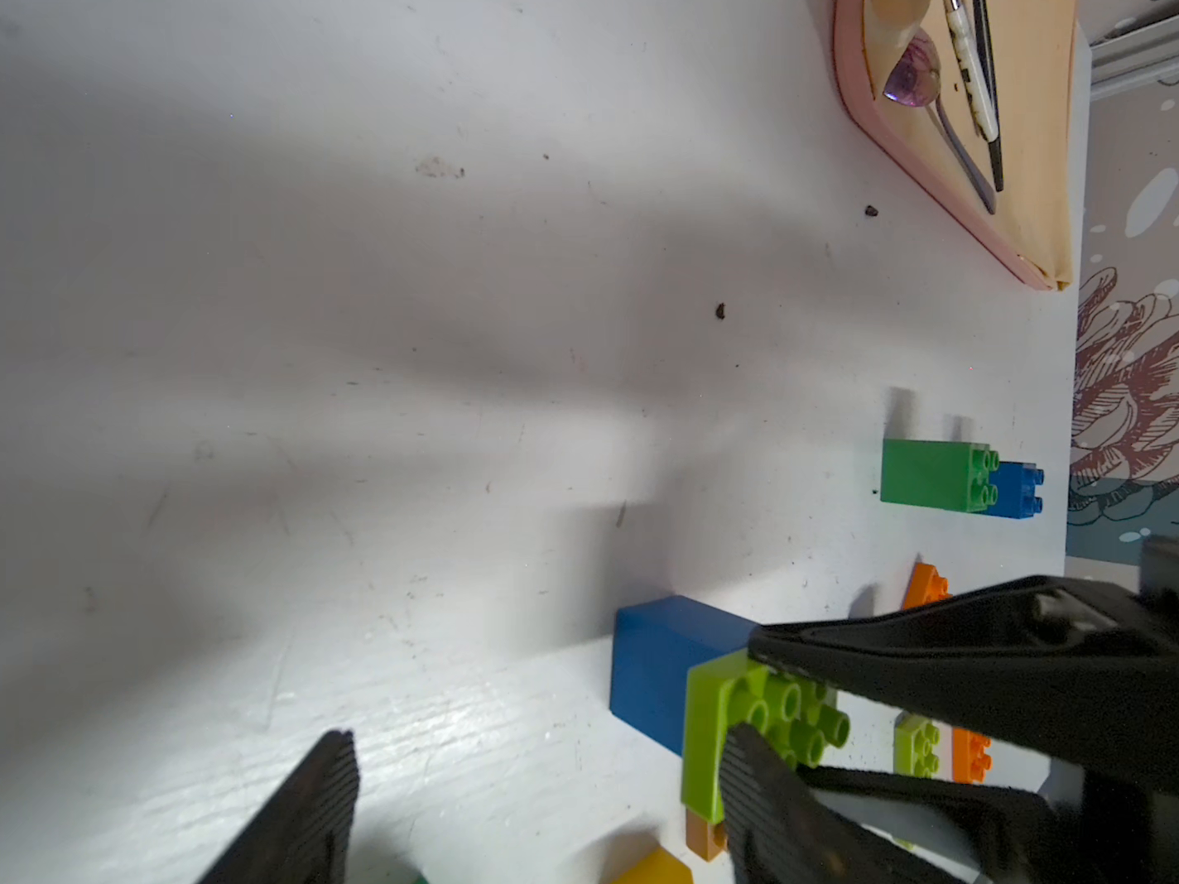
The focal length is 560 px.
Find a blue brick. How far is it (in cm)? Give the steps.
Pixel: (661, 664)
Endpoints: (626, 723), (697, 601)
Size in the image = sqrt((697 - 626)**2 + (723 - 601)**2) = 141 px
Real size ~ 4.2 cm
Distance from the camera = focal length * real size / size in the image = 560 * 4.2 / 141 = 16.7 cm
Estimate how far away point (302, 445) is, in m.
0.118
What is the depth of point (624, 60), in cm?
17.1
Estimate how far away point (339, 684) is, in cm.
12.5
